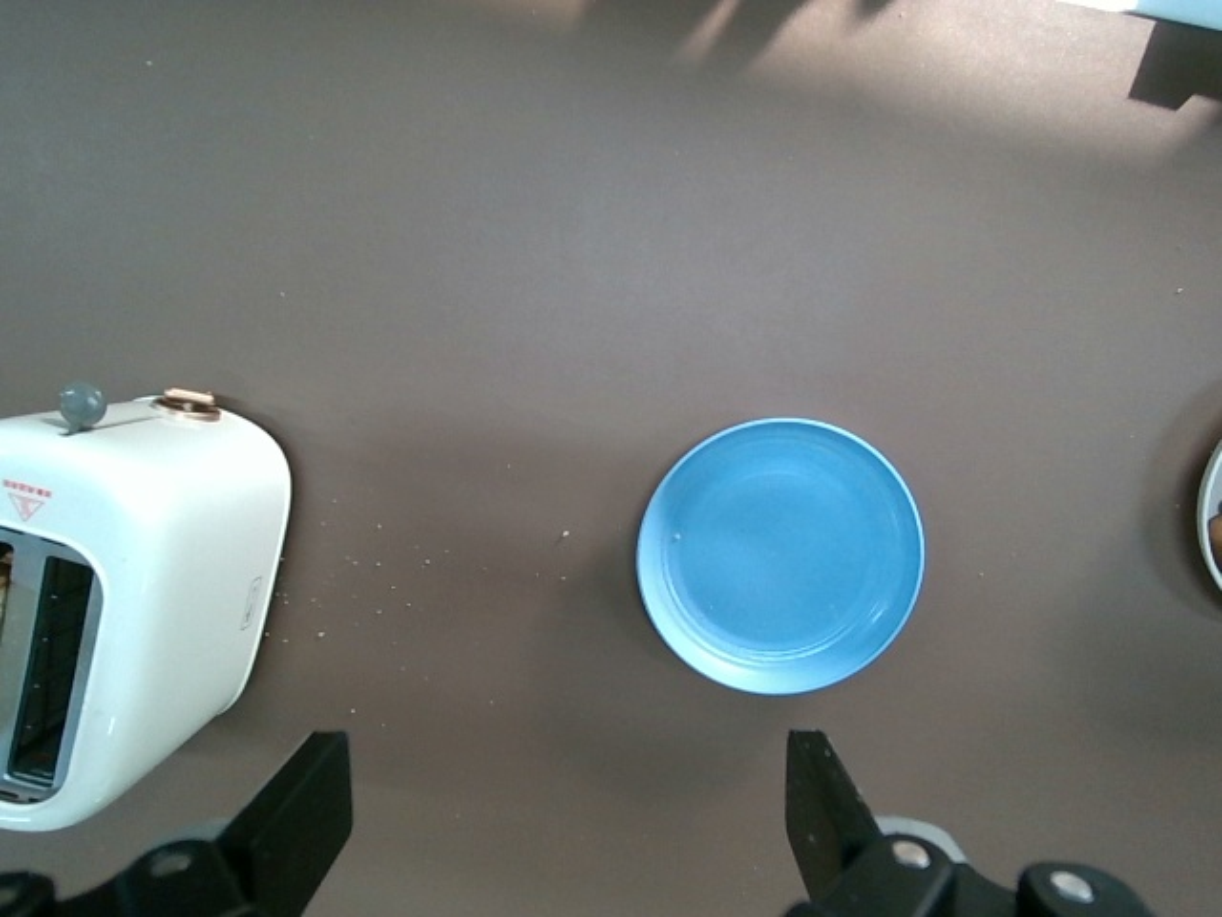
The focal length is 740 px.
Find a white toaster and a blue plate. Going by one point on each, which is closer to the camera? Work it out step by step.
White toaster: at (125, 614), depth ~ 37.8 cm
Blue plate: at (783, 554), depth ~ 53.3 cm
Compare the depths: 37.8 < 53.3
Answer: white toaster
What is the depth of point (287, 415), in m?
0.52
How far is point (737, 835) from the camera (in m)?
0.57
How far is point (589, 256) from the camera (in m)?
0.51
